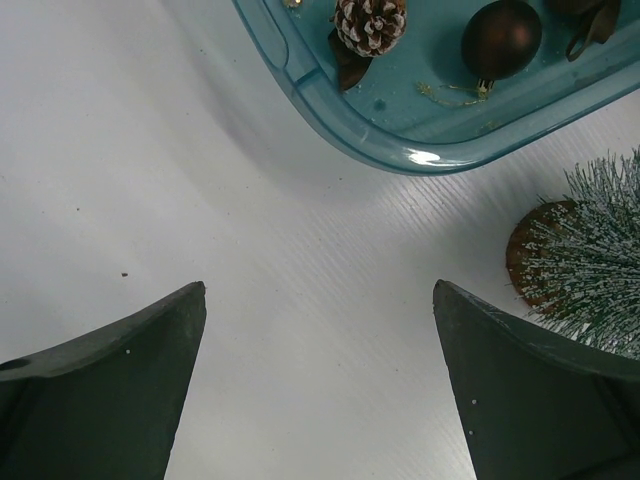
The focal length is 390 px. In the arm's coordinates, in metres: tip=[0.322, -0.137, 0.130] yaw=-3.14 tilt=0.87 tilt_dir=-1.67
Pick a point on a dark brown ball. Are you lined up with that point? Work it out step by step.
Dark brown ball: at (500, 38)
Where the gripper would land if lowered straight down: (300, 266)
Error right in the image ≈ 0.121 m
Error up in the image ≈ 0.141 m
Image right, in the arm's axes = (cos(yaw), sin(yaw)) = (cos(-3.14), sin(-3.14)) = (-1.000, -0.002)
Image up, in the arm's axes = (-sin(yaw), cos(yaw)) = (0.002, -1.000)
Move = error right × image right + error up × image up = 0.121 × (-1.000, -0.002) + 0.141 × (0.002, -1.000) = (-0.121, -0.141) m
New position = tip + move = (0.322, -0.137) + (-0.121, -0.141) = (0.201, -0.278) m
Length of the move = √((-0.121)² + (-0.141)²) = 0.186 m
Lined up (within 0.02 m)? 0.186 ≥ 0.02, so no
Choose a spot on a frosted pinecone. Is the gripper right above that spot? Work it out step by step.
Frosted pinecone: at (370, 22)
Where the gripper would land if lowered straight down: (300, 266)
Error right in the image ≈ 0.040 m
Error up in the image ≈ 0.147 m
Image right, in the arm's axes = (cos(yaw), sin(yaw)) = (cos(-3.14), sin(-3.14)) = (-1.000, -0.002)
Image up, in the arm's axes = (-sin(yaw), cos(yaw)) = (0.002, -1.000)
Move = error right × image right + error up × image up = 0.040 × (-1.000, -0.002) + 0.147 × (0.002, -1.000) = (-0.040, -0.147) m
New position = tip + move = (0.322, -0.137) + (-0.040, -0.147) = (0.282, -0.284) m
Length of the move = √((-0.040)² + (-0.147)²) = 0.152 m
Lined up (within 0.02 m)? 0.152 ≥ 0.02, so no
